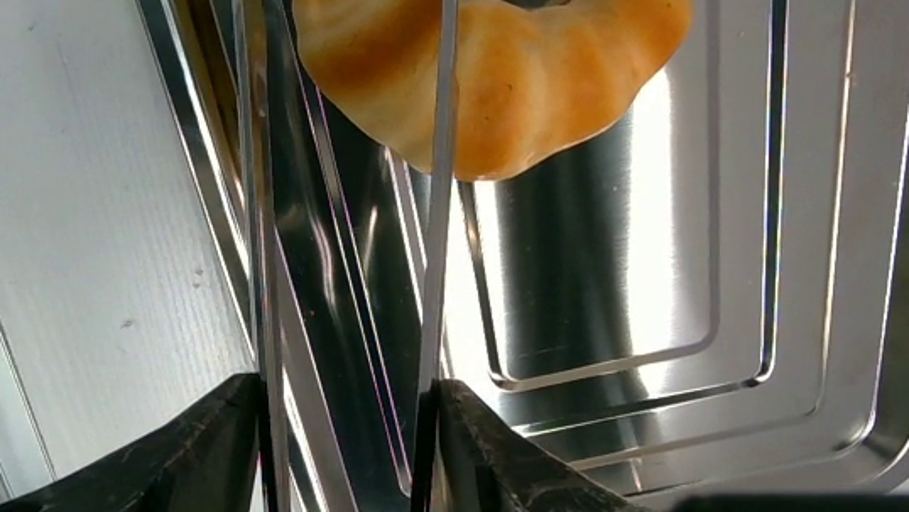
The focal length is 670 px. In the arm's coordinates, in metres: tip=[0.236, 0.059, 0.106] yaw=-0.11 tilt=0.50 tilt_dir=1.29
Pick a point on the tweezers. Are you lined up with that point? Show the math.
Tweezers: at (431, 244)
Spot straight below the gripper: (333, 262)
Error right in the image ≈ 0.034 m
Error up in the image ≈ 0.008 m
Image right, in the arm's axes = (cos(yaw), sin(yaw)) = (cos(-0.11), sin(-0.11)) = (0.994, -0.110)
Image up, in the arm's axes = (-sin(yaw), cos(yaw)) = (0.110, 0.994)
Move = error right × image right + error up × image up = 0.034 × (0.994, -0.110) + 0.008 × (0.110, 0.994) = (0.035, 0.004) m
Goal = tip + move = (0.236, 0.059) + (0.035, 0.004) = (0.271, 0.063) m
Distance to move = √(0.035² + 0.004²) = 0.035 m
Lined up (within 0.02 m)? 0.035 ≥ 0.02, so no
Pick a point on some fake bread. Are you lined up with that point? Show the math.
Fake bread: at (519, 58)
Spot straight below the gripper: (333, 262)
Error right in the image ≈ 0.049 m
Error up in the image ≈ 0.070 m
Image right, in the arm's axes = (cos(yaw), sin(yaw)) = (cos(-0.11), sin(-0.11)) = (0.994, -0.110)
Image up, in the arm's axes = (-sin(yaw), cos(yaw)) = (0.110, 0.994)
Move = error right × image right + error up × image up = 0.049 × (0.994, -0.110) + 0.070 × (0.110, 0.994) = (0.056, 0.064) m
Goal = tip + move = (0.236, 0.059) + (0.056, 0.064) = (0.292, 0.123) m
Distance to move = √(0.056² + 0.064²) = 0.085 m
Lined up (within 0.02 m)? 0.085 ≥ 0.02, so no
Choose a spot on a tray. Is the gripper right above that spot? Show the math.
Tray: at (722, 244)
Spot straight below the gripper: (333, 262)
Error right in the image ≈ 0.141 m
Error up in the image ≈ 0.006 m
Image right, in the arm's axes = (cos(yaw), sin(yaw)) = (cos(-0.11), sin(-0.11)) = (0.994, -0.110)
Image up, in the arm's axes = (-sin(yaw), cos(yaw)) = (0.110, 0.994)
Move = error right × image right + error up × image up = 0.141 × (0.994, -0.110) + 0.006 × (0.110, 0.994) = (0.141, -0.010) m
Goal = tip + move = (0.236, 0.059) + (0.141, -0.010) = (0.377, 0.049) m
Distance to move = √(0.141² + (-0.010)²) = 0.141 m
Lined up (within 0.02 m)? 0.141 ≥ 0.02, so no
